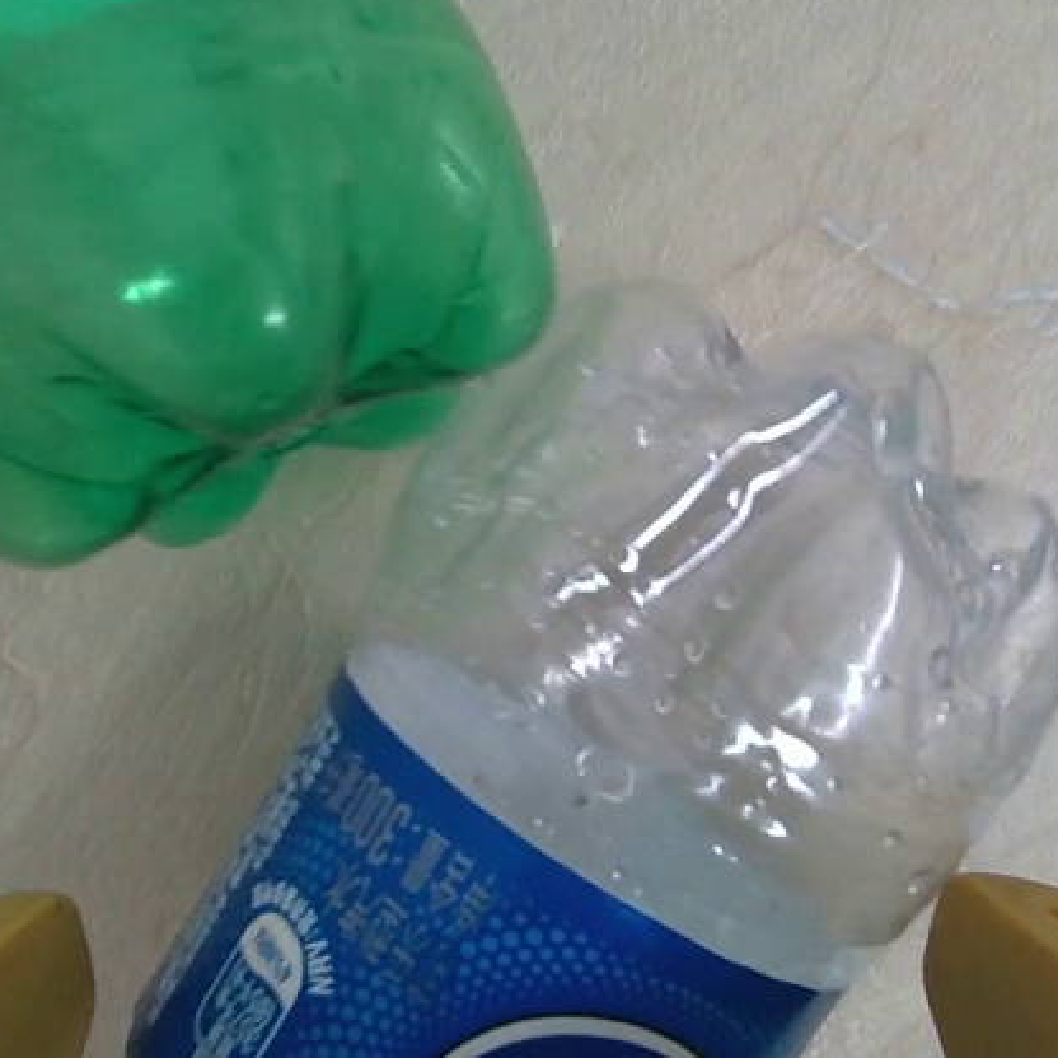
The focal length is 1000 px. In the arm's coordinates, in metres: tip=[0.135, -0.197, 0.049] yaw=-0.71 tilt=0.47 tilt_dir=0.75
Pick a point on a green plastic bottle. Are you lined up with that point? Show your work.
Green plastic bottle: at (171, 242)
Going straight down, the gripper lands at: (499, 927)
Gap right in the image ≈ -0.026 m
Gap up in the image ≈ 0.058 m
Image right, in the arm's axes = (cos(yaw), sin(yaw)) = (cos(-0.71), sin(-0.71)) = (0.758, -0.652)
Image up, in the arm's axes = (-sin(yaw), cos(yaw)) = (0.652, 0.758)
Move = gap right * image right + gap up * image up = -0.026 * (0.758, -0.652) + 0.058 * (0.652, 0.758) = (0.018, 0.061) m
Target = tip + move = (0.135, -0.197) + (0.018, 0.061) = (0.153, -0.136) m
Distance to move = sqrt(0.018^2 + 0.061^2) = 0.064 m
Lined up (within 0.02 m)? 0.064 >= 0.02, so no
